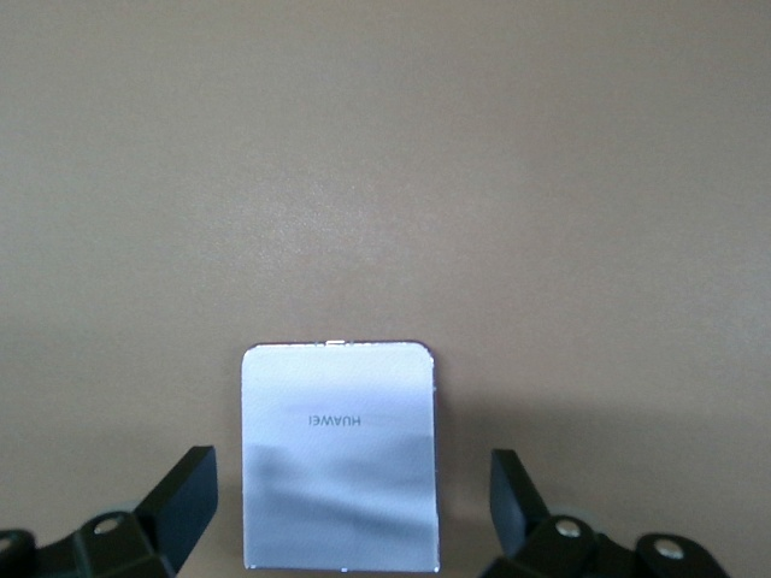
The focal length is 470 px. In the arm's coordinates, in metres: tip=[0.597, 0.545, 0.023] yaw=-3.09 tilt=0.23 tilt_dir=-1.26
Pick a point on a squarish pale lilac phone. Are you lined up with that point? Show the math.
Squarish pale lilac phone: at (339, 455)
Going straight down, the gripper lands at: (361, 452)
Offset right in the image ~ -0.009 m
Offset up in the image ~ -0.002 m
Image right, in the arm's axes = (cos(yaw), sin(yaw)) = (cos(-3.09), sin(-3.09)) = (-0.999, -0.052)
Image up, in the arm's axes = (-sin(yaw), cos(yaw)) = (0.052, -0.999)
Move = offset right * image right + offset up * image up = -0.009 * (-0.999, -0.052) + (-0.002) * (0.052, -0.999) = (0.009, 0.002) m
New position = tip + move = (0.597, 0.545) + (0.009, 0.002) = (0.606, 0.547) m
Length of the move = sqrt(0.009**2 + 0.002**2) = 0.009 m
Lined up (within 0.02 m)? 0.009 < 0.02, so yes
